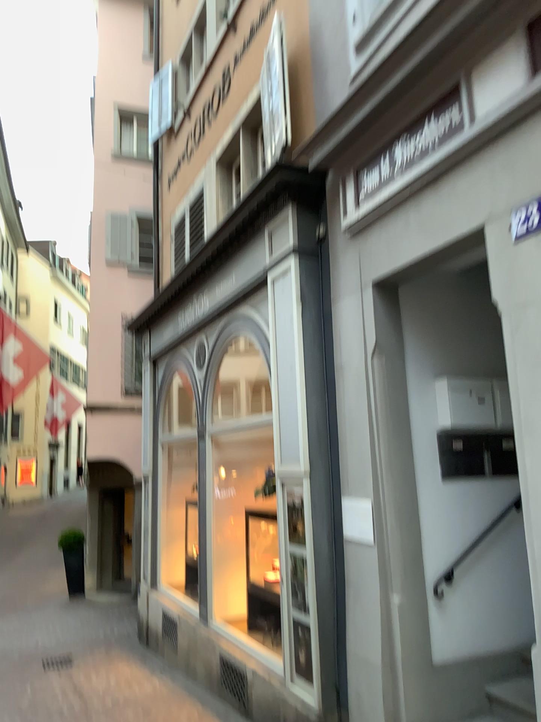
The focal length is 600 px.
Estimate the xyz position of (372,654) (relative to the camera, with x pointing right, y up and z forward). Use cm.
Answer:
(64, -189, 376)

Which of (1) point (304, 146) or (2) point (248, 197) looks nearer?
(1) point (304, 146)

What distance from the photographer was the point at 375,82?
3.54m

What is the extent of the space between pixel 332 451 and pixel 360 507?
0.59m

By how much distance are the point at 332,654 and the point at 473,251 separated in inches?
111

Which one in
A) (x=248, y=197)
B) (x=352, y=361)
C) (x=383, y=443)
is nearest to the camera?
(x=383, y=443)

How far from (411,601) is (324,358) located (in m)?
1.80

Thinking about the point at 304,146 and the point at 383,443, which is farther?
the point at 304,146

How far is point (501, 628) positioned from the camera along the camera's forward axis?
3.99m

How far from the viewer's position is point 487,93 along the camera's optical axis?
2977 millimetres

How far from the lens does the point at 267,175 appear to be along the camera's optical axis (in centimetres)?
472

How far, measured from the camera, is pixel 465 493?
159 inches

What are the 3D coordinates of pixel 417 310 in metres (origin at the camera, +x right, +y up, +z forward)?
(1.04, 0.30, 4.22)

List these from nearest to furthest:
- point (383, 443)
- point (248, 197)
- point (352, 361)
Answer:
1. point (383, 443)
2. point (352, 361)
3. point (248, 197)

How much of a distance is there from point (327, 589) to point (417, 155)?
9.60 feet

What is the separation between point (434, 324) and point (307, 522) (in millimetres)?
1712

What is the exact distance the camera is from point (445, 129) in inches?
130

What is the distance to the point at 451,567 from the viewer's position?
12.9ft

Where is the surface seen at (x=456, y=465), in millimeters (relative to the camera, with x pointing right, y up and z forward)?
(1265, -757, 4047)

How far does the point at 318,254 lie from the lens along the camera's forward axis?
478 cm

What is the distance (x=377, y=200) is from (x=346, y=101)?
650 millimetres

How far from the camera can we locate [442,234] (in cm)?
342
